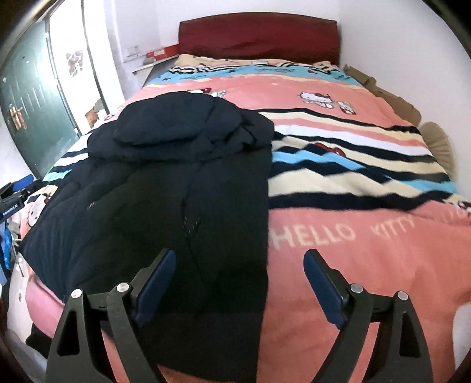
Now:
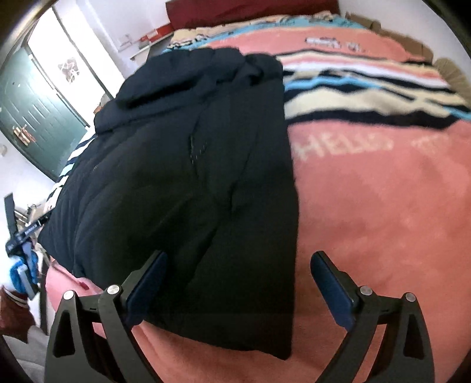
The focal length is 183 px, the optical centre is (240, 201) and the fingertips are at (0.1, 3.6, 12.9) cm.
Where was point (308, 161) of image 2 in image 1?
[280, 249]
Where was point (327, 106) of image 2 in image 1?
[306, 189]
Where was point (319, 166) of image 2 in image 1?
[288, 254]
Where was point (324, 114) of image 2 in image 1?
[303, 198]
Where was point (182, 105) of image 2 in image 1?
[176, 158]
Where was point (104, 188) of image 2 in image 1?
[101, 239]
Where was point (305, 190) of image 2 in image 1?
[274, 274]
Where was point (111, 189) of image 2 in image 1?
[109, 244]
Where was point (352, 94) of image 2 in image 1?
[331, 176]
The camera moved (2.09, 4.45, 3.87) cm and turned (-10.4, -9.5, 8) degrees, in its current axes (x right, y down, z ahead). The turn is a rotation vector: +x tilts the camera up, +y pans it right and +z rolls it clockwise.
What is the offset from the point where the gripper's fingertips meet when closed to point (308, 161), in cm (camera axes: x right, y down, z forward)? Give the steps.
Same point in image 1: (280, 249)
Lens distortion: too large to triangulate
Estimated depth ≈ 15.3 cm
Right of the camera ≈ 6.1 cm
Down from the camera ≈ -3.7 cm
From the fingertips = (right, down, depth) - fingertips = (6.1, -3.7, 15.3) - (0.1, 3.6, 12.9) = (6.0, -7.3, 2.4) cm
Would closing now pinch that exact spot? no
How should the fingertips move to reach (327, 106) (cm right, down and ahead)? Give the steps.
Same point in image 1: (306, 189)
Lens distortion: too large to triangulate
Estimated depth ≈ 19.7 cm
Right of the camera ≈ 11.4 cm
Down from the camera ≈ -12.5 cm
From the fingertips = (right, down, depth) - fingertips = (11.4, -12.5, 19.7) - (0.1, 3.6, 12.9) = (11.3, -16.1, 6.8) cm
Would closing now pinch that exact spot? no
